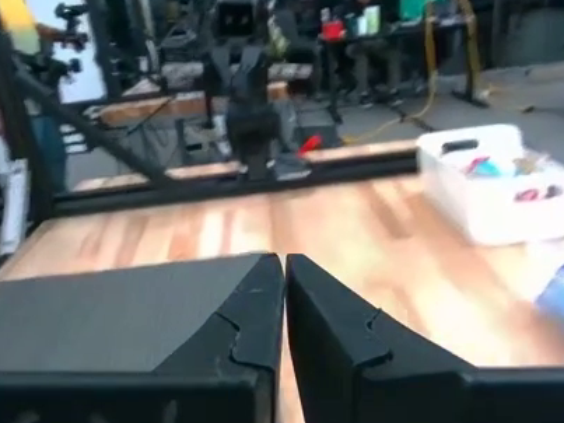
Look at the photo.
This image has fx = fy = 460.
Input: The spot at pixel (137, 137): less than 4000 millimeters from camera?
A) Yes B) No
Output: A)
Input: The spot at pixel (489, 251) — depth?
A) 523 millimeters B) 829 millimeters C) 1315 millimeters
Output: A)
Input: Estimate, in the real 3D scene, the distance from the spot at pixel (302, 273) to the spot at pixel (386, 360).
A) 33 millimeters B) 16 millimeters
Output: A)
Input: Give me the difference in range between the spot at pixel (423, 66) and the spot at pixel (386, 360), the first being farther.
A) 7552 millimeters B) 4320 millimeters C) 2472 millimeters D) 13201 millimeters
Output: B)
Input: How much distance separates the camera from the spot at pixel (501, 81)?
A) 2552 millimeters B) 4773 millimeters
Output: B)
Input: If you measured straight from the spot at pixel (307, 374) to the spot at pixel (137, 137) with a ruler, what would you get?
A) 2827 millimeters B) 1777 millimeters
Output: B)
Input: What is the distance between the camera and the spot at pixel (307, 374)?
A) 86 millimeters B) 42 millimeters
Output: A)
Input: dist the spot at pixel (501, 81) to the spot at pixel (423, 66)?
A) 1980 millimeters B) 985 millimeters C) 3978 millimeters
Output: B)
